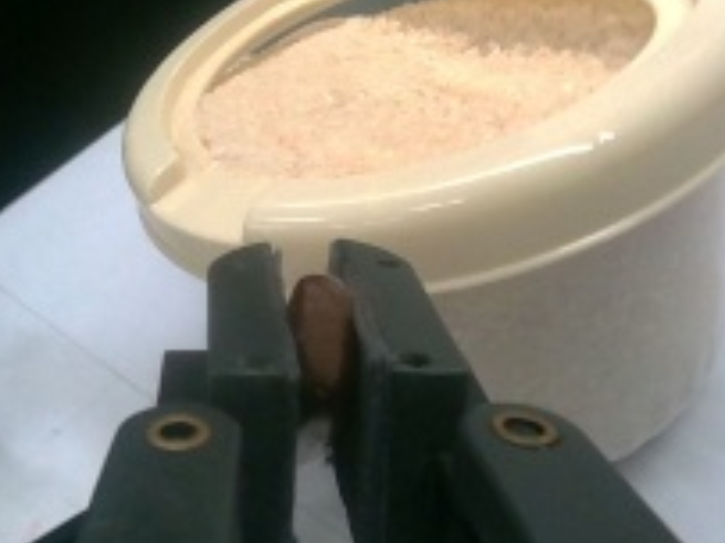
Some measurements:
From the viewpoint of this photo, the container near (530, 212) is 179 mm away.
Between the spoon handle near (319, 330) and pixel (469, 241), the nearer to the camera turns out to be the spoon handle near (319, 330).
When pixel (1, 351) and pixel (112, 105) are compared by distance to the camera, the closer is pixel (1, 351).
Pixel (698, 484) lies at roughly 278 mm from the camera.
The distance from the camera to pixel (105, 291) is 450 mm.
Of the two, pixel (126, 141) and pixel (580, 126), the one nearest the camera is pixel (580, 126).
